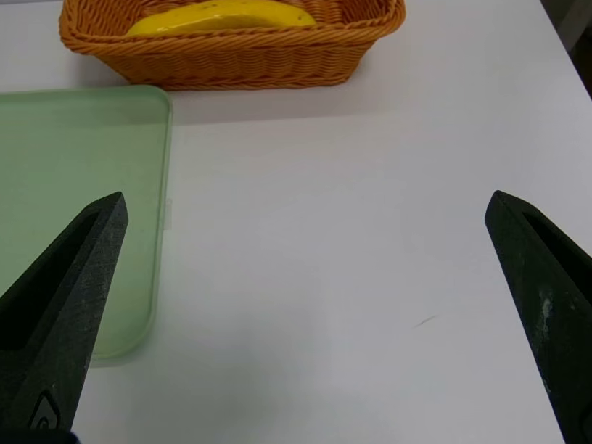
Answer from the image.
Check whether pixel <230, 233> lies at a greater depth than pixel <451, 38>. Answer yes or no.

No.

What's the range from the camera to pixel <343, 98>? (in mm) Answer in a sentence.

Seen from the camera, pixel <343, 98> lies at a depth of 468mm.

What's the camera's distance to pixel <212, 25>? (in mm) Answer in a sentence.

Pixel <212, 25> sits 455mm from the camera.

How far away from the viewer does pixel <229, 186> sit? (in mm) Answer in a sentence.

Measured from the camera, pixel <229, 186> is 412mm away.

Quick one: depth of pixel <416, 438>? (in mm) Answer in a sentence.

The estimated depth of pixel <416, 438> from the camera is 312mm.

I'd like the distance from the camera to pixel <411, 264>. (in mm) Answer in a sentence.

The z-distance from the camera to pixel <411, 264> is 377mm.

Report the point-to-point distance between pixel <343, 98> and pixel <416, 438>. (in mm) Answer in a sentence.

In the real scene, pixel <343, 98> and pixel <416, 438> are separated by 308mm, point to point.

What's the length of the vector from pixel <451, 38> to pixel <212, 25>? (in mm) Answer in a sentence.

Measured in 3D, the distance from pixel <451, 38> to pixel <212, 25> is 254mm.

